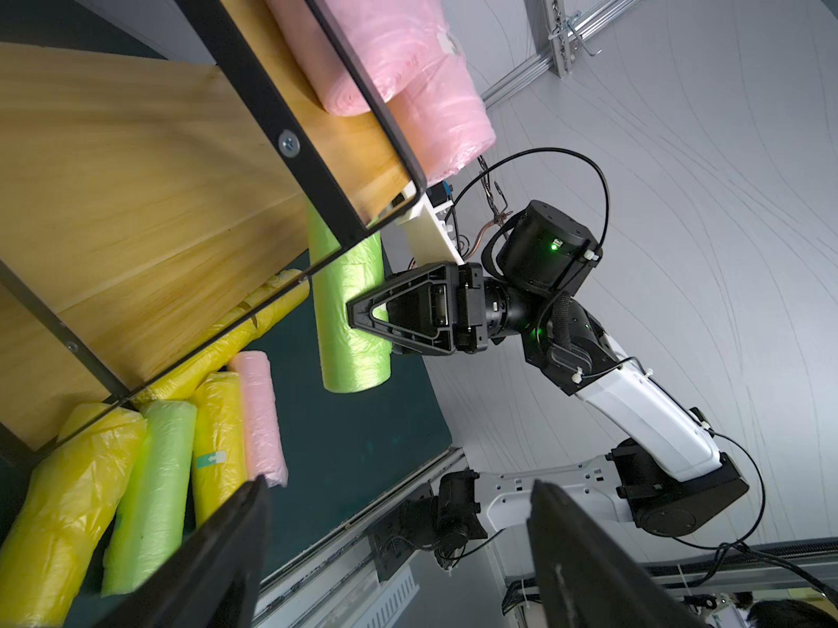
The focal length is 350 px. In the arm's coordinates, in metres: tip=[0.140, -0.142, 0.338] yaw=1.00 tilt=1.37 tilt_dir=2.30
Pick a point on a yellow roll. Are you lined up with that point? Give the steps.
Yellow roll: pixel (35, 576)
Spot straight below the gripper: (31, 595)
Offset right in the image ≈ -0.003 m
Offset up in the image ≈ 0.009 m
Image right, in the arm's axes = (cos(yaw), sin(yaw)) = (cos(1.00), sin(1.00)) = (0.540, 0.841)
Image up, in the arm's axes = (-sin(yaw), cos(yaw)) = (-0.841, 0.540)
Move = offset right × image right + offset up × image up = -0.003 × (0.540, 0.841) + 0.009 × (-0.841, 0.540) = (-0.009, 0.002) m
New position = tip + move = (0.140, -0.142) + (-0.009, 0.002) = (0.131, -0.140) m
Length of the move = √((-0.009)² + 0.002²) = 0.009 m
Lined up (within 0.02 m)? 0.009 < 0.02, so yes
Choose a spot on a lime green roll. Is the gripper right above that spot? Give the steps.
Lime green roll: pixel (356, 351)
Spot straight below the gripper: (31, 595)
Offset right in the image ≈ 0.043 m
Offset up in the image ≈ 0.102 m
Image right, in the arm's axes = (cos(yaw), sin(yaw)) = (cos(1.00), sin(1.00)) = (0.540, 0.841)
Image up, in the arm's axes = (-sin(yaw), cos(yaw)) = (-0.841, 0.540)
Move = offset right × image right + offset up × image up = 0.043 × (0.540, 0.841) + 0.102 × (-0.841, 0.540) = (-0.063, 0.091) m
New position = tip + move = (0.140, -0.142) + (-0.063, 0.091) = (0.077, -0.051) m
Length of the move = √((-0.063)² + 0.091²) = 0.111 m
Lined up (within 0.02 m)? 0.111 ≥ 0.02, so no
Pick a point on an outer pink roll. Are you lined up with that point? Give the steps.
Outer pink roll: pixel (265, 459)
Spot straight below the gripper: (31, 595)
Offset right in the image ≈ 0.136 m
Offset up in the image ≈ 0.122 m
Image right, in the arm's axes = (cos(yaw), sin(yaw)) = (cos(1.00), sin(1.00)) = (0.540, 0.841)
Image up, in the arm's axes = (-sin(yaw), cos(yaw)) = (-0.841, 0.540)
Move = offset right × image right + offset up × image up = 0.136 × (0.540, 0.841) + 0.122 × (-0.841, 0.540) = (-0.029, 0.180) m
New position = tip + move = (0.140, -0.142) + (-0.029, 0.180) = (0.111, 0.038) m
Length of the move = √((-0.029)² + 0.180²) = 0.182 m
Lined up (within 0.02 m)? 0.182 ≥ 0.02, so no
